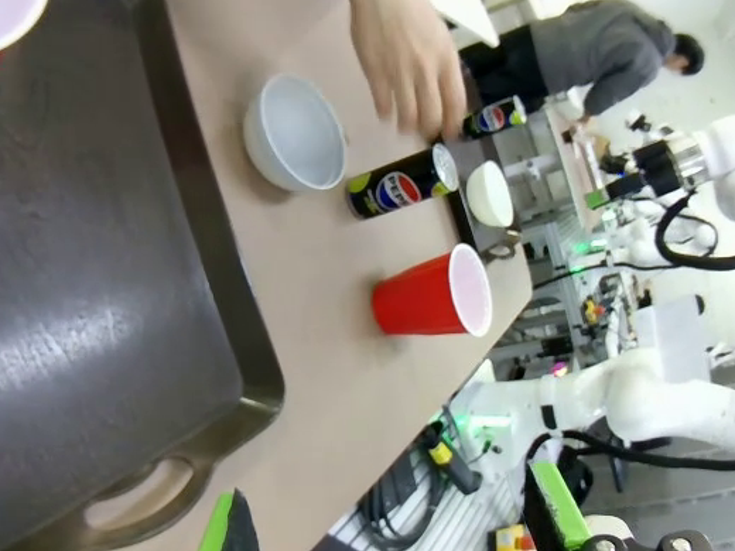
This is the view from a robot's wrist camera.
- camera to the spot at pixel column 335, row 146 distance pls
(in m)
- The camera sees the spot at pixel column 335, row 146 at a depth of 0.49 metres.
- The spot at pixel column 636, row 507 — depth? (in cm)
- Along the camera's viewing axis, the spot at pixel column 636, row 507 is 294 centimetres out.
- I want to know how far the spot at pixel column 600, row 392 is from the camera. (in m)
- The spot at pixel column 600, row 392 has a depth from the camera of 0.88 metres.
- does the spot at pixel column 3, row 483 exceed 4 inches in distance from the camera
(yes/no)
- Yes
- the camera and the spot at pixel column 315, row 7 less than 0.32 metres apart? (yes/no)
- No
